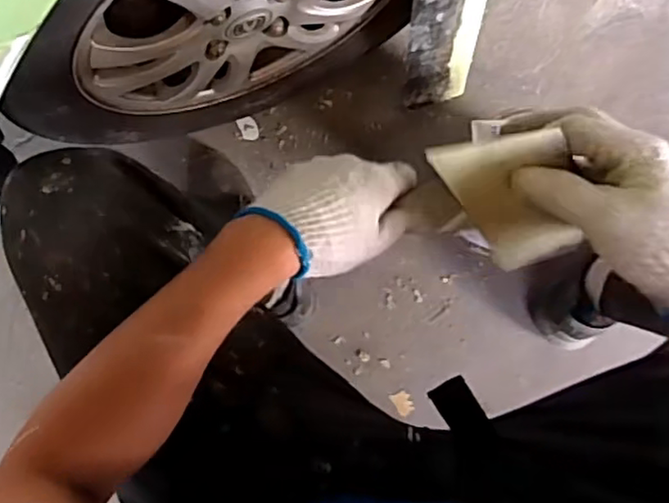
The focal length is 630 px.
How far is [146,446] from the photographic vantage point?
0.394 meters

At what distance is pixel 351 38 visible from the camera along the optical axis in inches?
31.46

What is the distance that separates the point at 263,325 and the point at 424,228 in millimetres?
443

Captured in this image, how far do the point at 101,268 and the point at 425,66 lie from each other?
1.805 ft

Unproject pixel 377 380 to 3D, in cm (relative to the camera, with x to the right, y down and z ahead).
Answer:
(5.2, 17.5, 88.4)

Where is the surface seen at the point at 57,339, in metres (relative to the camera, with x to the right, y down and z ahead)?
(-0.206, 0.066, 0.437)

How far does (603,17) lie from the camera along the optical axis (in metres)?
0.923

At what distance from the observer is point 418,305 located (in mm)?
892

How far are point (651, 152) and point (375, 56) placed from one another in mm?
558

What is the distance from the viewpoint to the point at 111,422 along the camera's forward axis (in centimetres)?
36.2

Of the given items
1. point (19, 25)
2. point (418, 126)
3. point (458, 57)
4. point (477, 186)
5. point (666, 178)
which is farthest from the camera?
point (418, 126)

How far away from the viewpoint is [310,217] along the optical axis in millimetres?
406

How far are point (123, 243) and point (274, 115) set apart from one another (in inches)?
20.85

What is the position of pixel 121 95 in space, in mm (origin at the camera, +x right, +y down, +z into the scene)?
(-247, -181, 688)

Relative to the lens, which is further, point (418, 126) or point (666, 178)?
point (418, 126)

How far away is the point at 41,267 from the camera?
41.1 cm

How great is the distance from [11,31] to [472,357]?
2.353 ft

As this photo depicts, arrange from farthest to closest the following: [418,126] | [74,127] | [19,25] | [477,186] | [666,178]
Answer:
[418,126]
[74,127]
[477,186]
[666,178]
[19,25]

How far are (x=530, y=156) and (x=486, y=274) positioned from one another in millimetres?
499

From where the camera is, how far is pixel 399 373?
886 mm

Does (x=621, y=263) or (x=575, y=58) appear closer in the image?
(x=621, y=263)

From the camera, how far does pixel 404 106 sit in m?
0.886

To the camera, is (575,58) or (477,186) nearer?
(477,186)
